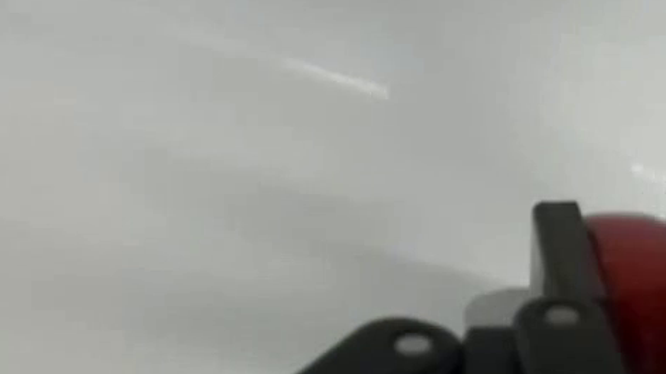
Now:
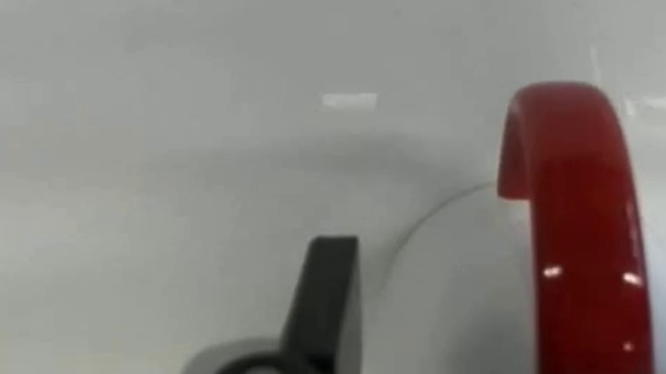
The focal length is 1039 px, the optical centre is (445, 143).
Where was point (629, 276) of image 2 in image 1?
moved
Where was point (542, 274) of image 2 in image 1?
moved
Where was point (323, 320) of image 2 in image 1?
on the gripper
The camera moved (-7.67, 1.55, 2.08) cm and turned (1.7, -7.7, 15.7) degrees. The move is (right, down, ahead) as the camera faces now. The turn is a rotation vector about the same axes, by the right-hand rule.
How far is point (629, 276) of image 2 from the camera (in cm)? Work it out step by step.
In image 1: it moved, so can't triangulate
Estimated depth ≈ 15.3 cm
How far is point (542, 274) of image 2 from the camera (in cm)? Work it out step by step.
In image 1: it moved, so can't triangulate
Estimated depth ≈ 15.6 cm
